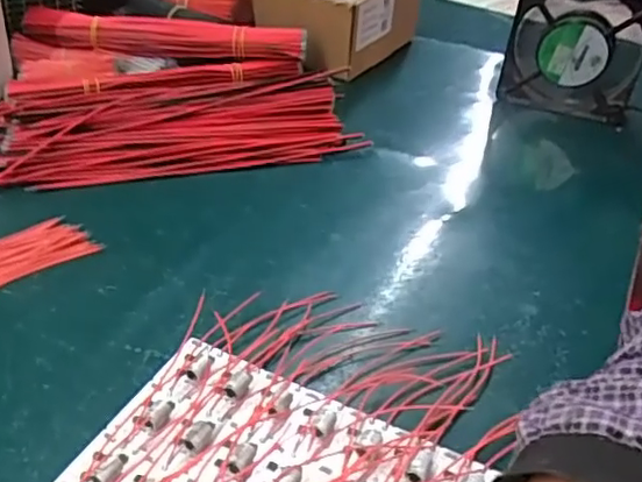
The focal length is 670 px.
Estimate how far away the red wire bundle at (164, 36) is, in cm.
70.0
